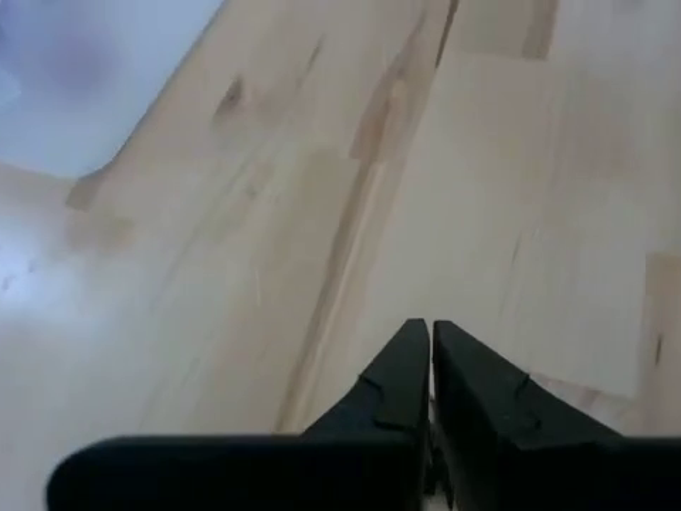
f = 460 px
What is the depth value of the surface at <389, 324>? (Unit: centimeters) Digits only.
14.7
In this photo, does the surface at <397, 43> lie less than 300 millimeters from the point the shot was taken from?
Yes
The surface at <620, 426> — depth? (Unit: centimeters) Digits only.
12.0
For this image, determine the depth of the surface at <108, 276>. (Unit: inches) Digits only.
7.0
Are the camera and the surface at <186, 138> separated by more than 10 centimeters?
Yes
